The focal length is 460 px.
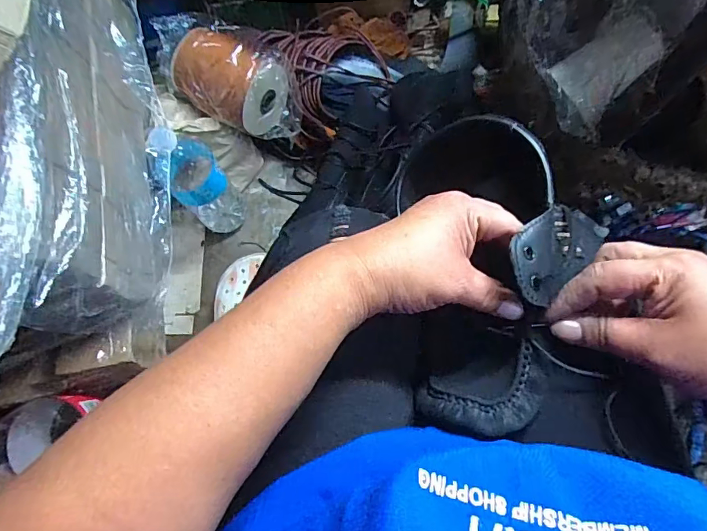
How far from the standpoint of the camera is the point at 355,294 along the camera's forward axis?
0.246 m

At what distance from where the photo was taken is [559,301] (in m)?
0.279

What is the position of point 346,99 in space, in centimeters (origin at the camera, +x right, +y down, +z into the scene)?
(-1.1, -26.7, 74.3)

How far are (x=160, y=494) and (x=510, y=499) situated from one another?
139 mm

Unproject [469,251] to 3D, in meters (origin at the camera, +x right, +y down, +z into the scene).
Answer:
(0.068, -0.008, 0.273)

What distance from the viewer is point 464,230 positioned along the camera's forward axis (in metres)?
0.267

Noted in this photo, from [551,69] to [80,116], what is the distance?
1.510 feet

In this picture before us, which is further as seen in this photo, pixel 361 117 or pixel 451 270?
pixel 361 117

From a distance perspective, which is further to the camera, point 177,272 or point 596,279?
point 177,272

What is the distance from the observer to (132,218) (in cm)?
50.9

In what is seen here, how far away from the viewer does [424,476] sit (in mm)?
171

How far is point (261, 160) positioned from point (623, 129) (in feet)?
1.806

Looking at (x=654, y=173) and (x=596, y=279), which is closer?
(x=596, y=279)

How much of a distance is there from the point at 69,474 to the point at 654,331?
284 millimetres

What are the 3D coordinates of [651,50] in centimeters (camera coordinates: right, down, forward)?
(27.3, -19.7, 42.4)

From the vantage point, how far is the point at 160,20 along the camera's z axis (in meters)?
0.670

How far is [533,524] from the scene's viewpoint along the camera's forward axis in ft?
0.558

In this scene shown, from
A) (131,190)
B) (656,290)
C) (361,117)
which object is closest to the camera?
(656,290)

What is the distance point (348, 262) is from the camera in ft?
0.817

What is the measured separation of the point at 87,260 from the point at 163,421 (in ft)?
0.954

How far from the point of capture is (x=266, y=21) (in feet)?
2.605

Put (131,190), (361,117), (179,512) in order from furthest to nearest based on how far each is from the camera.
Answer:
(361,117)
(131,190)
(179,512)

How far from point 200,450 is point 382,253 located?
0.426 ft
